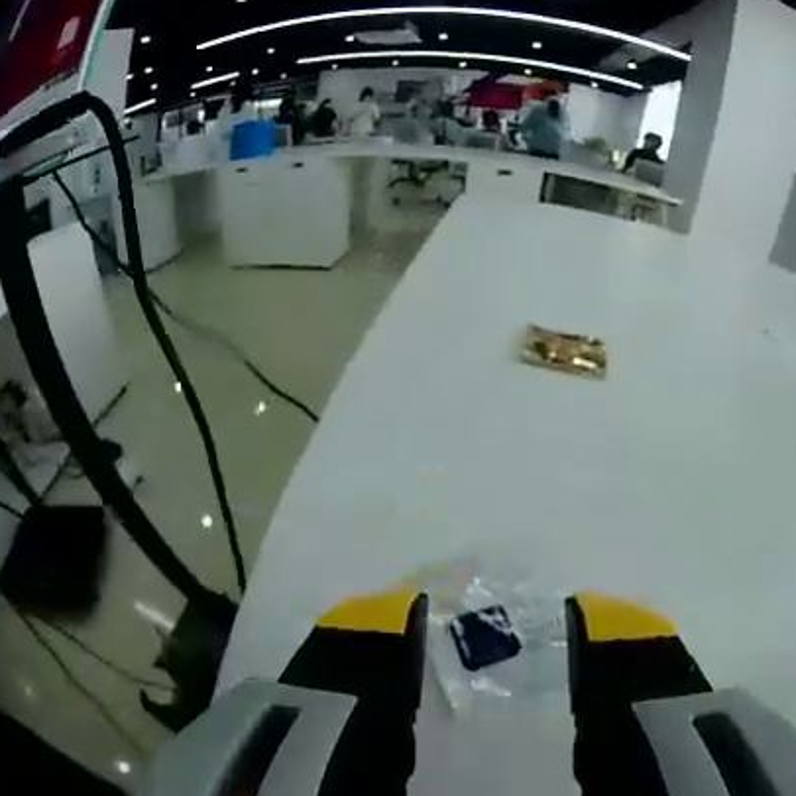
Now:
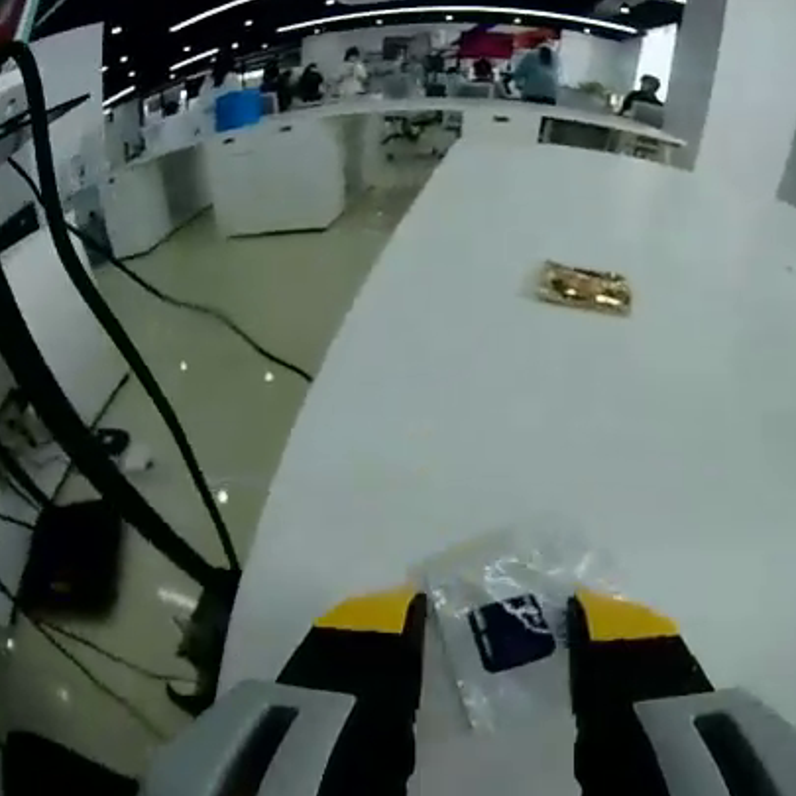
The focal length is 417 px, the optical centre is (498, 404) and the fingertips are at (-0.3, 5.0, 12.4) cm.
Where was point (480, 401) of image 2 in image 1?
[465, 448]
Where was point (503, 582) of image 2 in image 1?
[480, 594]
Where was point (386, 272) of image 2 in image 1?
[389, 323]
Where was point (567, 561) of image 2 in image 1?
[531, 581]
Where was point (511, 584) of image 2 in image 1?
[487, 596]
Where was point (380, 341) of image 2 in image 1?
[383, 386]
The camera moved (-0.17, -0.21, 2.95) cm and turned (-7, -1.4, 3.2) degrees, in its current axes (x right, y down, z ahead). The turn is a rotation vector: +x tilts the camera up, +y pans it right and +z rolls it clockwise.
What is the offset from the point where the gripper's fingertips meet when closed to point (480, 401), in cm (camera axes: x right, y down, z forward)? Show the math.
Match in image 1: (465, 448)
Lens distortion: small
Corrected for the turn = (465, 448) rotated by (7, 1.4, -3.2) degrees = (476, 398)
Disparity in x = 476 − 480 = -4 px, too small to triangulate
Depth by eye ≈ 19.1 cm
Right of the camera = (x − centre x) × depth ÷ focal length = (480 − 498) × 19.1 ÷ 417 = -0.8 cm
Down from the camera = (y − centre y) × depth ÷ focal length = (401 − 404) × 19.1 ÷ 417 = -0.1 cm
From the fingertips = (right, down, depth) − fingertips = (-0.8, -0.1, 19.1) − (-0.3, 5.0, 12.4) = (-0.5, -5.1, 6.7) cm
Between the fingers? no
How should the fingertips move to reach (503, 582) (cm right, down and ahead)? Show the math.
Match in image 1: (480, 594)
Lens distortion: too large to triangulate
Depth by eye ≈ 13.0 cm
Right of the camera ≈ 0.1 cm
Down from the camera ≈ 5.9 cm
From the fingertips = (right, down, depth) − fingertips = (0.1, 5.9, 13.0) − (-0.3, 5.0, 12.4) = (0.4, 0.9, 0.6) cm
Between the fingers? maybe
